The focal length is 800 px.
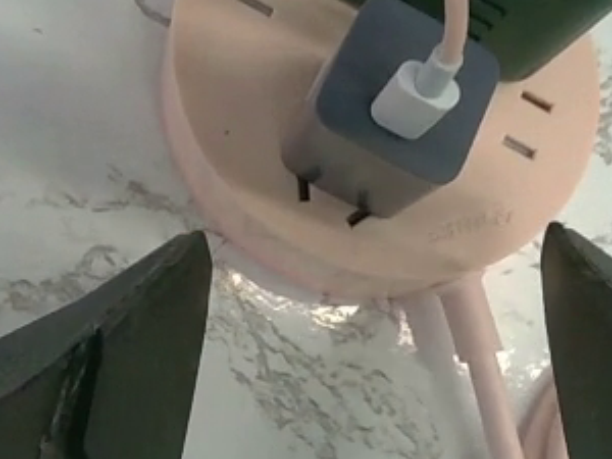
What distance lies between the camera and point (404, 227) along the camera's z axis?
0.167 metres

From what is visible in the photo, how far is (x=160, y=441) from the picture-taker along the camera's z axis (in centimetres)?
12.2

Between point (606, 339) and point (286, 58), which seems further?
point (286, 58)

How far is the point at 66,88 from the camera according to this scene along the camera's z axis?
0.187m

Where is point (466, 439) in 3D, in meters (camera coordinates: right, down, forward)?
(0.038, 0.049, 0.191)

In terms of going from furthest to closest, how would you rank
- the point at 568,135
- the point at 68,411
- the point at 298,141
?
the point at 568,135 → the point at 298,141 → the point at 68,411

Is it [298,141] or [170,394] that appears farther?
[298,141]

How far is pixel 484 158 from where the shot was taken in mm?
173

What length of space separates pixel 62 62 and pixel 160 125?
26mm

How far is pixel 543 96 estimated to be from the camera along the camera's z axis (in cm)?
17.9

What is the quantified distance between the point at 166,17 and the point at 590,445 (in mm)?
137

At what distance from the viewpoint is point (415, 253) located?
0.167 metres

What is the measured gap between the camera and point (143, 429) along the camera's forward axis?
0.374 feet

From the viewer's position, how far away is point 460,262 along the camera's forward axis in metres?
0.168

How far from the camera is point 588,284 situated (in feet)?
0.381

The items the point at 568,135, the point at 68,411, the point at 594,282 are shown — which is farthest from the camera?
the point at 568,135

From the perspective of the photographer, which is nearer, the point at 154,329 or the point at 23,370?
the point at 23,370

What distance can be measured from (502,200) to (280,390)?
0.213 ft

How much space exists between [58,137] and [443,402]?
108 millimetres

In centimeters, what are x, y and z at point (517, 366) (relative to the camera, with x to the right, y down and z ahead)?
(5.2, 3.4, 19.7)

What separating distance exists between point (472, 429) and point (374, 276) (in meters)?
0.053

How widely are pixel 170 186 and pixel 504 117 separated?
3.07 inches

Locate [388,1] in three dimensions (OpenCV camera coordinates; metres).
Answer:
(0.014, -0.040, 0.137)
